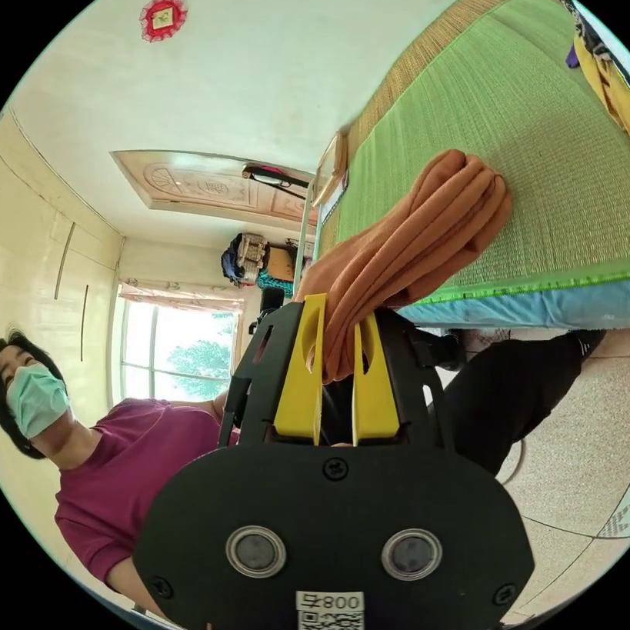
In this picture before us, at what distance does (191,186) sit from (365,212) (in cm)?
199.5

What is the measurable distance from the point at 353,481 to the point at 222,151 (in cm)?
186.6

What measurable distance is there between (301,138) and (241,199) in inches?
46.42

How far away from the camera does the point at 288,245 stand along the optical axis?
3010 mm

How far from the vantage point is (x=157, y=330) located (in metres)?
3.414

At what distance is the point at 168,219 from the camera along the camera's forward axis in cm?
233.8

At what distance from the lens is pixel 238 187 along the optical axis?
179.6 centimetres

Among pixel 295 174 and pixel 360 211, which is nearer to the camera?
pixel 360 211

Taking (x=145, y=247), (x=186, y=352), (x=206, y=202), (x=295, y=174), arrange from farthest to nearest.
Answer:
(x=186, y=352)
(x=145, y=247)
(x=206, y=202)
(x=295, y=174)

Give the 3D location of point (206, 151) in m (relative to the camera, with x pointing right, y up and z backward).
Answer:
(-0.855, 1.205, -1.226)

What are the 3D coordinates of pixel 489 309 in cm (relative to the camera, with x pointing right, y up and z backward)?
(29.8, 0.6, -29.2)

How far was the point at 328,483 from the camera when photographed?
44 millimetres

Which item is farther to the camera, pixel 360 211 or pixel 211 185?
pixel 211 185

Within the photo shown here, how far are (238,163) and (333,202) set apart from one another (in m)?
0.983

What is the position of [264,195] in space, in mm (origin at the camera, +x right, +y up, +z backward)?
(-532, 1183, -1937)

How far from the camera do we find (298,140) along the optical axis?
3.679ft

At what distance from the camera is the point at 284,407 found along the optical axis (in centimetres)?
6.8

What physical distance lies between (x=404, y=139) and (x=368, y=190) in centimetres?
25.0

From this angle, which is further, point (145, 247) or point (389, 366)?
point (145, 247)

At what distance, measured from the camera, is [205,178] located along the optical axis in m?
1.623

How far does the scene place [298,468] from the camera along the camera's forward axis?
47 mm

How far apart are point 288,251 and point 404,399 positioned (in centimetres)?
314.0

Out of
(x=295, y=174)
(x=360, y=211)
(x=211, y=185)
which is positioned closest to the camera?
(x=360, y=211)
